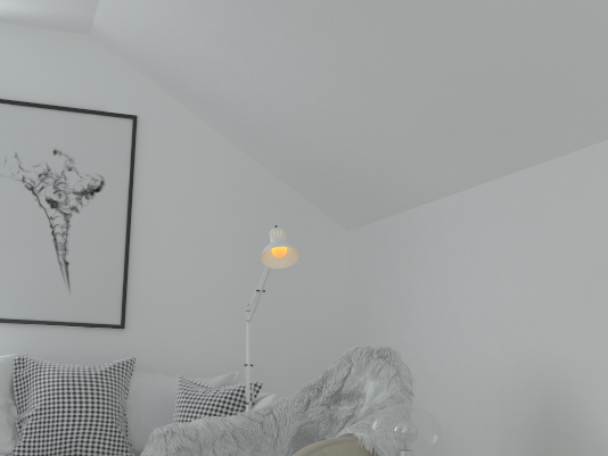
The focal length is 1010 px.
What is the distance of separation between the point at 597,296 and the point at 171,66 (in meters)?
2.52

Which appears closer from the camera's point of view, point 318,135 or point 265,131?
point 318,135

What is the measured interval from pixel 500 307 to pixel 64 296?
7.43ft

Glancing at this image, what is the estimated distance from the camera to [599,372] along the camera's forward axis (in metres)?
3.03

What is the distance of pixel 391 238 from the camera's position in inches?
189

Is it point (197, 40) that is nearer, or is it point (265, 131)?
point (197, 40)

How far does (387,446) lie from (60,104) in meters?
3.16

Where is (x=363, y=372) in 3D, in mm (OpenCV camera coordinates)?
(207, 501, 3468)

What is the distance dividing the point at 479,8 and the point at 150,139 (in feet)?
8.48

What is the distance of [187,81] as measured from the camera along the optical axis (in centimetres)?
489

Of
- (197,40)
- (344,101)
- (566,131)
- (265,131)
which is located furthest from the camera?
(265,131)

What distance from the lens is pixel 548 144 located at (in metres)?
3.36

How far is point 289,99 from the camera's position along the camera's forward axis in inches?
171

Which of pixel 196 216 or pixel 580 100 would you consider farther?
pixel 196 216

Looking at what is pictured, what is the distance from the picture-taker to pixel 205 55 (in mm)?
4469

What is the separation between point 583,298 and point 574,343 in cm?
15

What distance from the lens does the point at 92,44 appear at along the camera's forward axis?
5.14m

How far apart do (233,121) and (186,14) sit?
860mm

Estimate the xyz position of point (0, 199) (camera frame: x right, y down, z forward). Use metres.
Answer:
(-1.44, -0.13, 4.91)

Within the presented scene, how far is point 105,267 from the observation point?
5.02 metres

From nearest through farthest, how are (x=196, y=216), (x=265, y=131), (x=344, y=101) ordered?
(x=344, y=101), (x=265, y=131), (x=196, y=216)

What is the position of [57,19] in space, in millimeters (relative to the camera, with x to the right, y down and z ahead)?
(-1170, -987, 4945)

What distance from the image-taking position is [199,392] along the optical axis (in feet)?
14.1
